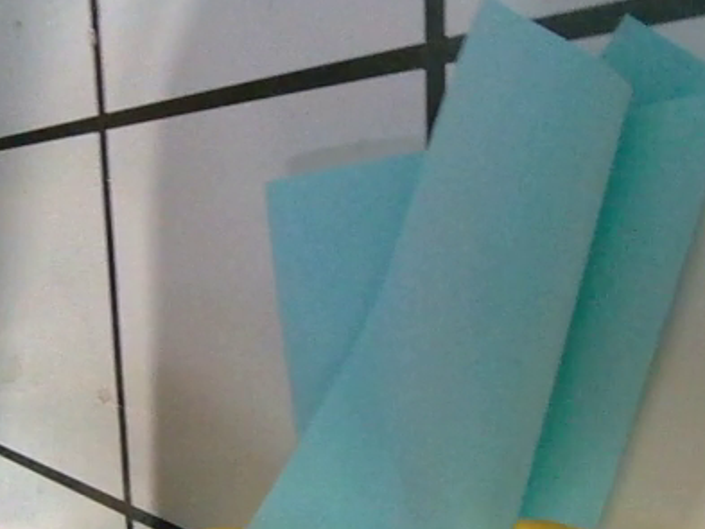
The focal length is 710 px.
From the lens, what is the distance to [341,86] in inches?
4.89

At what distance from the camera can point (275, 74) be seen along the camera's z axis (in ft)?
0.444

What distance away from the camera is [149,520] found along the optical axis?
177mm

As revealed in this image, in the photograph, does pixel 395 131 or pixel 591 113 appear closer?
pixel 591 113

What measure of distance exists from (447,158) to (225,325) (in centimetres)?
7.1

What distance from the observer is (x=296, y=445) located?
0.455 feet

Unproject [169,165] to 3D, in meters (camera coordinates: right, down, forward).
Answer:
(-0.041, -0.022, 0.160)

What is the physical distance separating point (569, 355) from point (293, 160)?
63 millimetres

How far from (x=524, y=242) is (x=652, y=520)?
0.041 metres

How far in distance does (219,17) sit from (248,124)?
0.023 m

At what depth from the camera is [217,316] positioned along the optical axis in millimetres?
152

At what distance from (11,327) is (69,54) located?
9.0 centimetres

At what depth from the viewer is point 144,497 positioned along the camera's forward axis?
0.584ft

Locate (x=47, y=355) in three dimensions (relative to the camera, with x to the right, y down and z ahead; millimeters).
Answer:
(-90, 27, 207)

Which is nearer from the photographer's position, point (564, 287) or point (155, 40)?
point (564, 287)

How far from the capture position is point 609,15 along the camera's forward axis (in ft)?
0.306

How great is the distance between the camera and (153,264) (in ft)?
0.547

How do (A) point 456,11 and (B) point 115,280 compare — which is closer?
(A) point 456,11

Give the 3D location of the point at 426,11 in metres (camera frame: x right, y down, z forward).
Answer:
(0.011, -0.039, 0.112)

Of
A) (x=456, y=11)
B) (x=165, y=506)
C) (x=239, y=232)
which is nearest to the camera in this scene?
(x=456, y=11)

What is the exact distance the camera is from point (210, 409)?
0.514 ft

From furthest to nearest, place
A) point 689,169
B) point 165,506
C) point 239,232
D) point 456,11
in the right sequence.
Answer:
point 165,506 → point 239,232 → point 456,11 → point 689,169

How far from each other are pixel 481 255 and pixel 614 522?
0.137 ft
